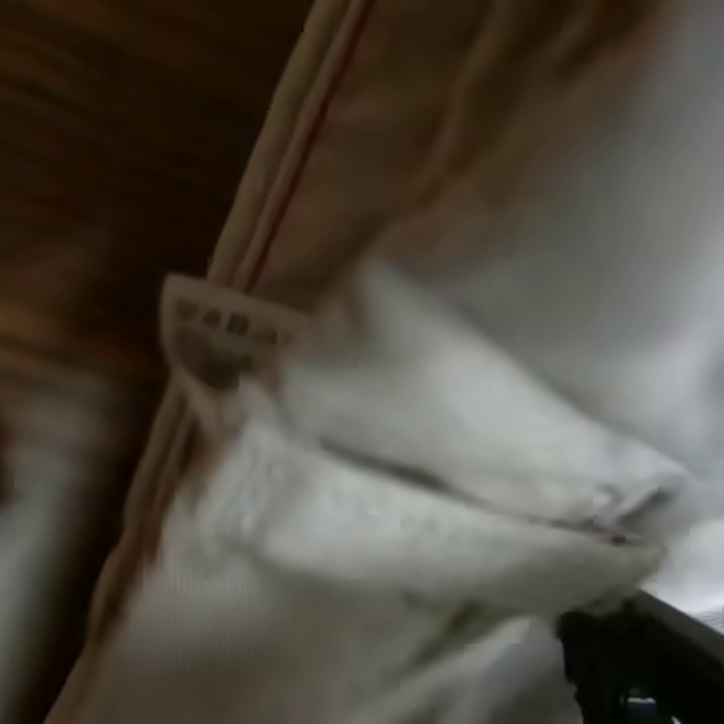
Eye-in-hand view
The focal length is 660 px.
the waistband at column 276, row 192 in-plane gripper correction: right: 0.0 in, up: 2.1 in
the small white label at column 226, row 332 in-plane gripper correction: left: 0.3 in, up: 1.3 in
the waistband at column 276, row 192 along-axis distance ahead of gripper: 1.1 in
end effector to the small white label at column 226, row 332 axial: 0.8 in
